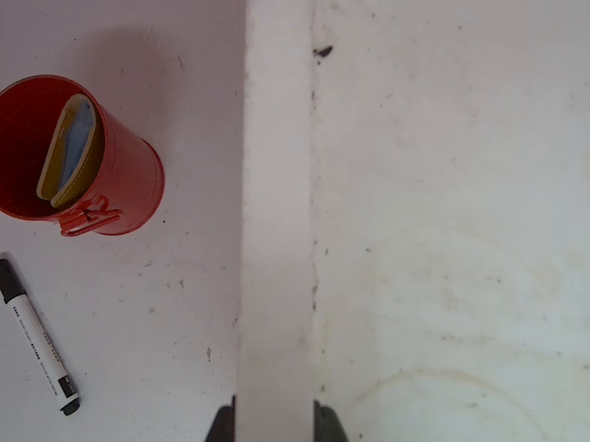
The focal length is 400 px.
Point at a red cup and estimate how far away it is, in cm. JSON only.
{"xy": [117, 204], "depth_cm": 29.7}
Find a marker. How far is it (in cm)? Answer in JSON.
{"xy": [12, 290], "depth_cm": 35.9}
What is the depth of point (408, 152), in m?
0.13
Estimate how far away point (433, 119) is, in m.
0.13
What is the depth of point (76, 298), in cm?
36.1
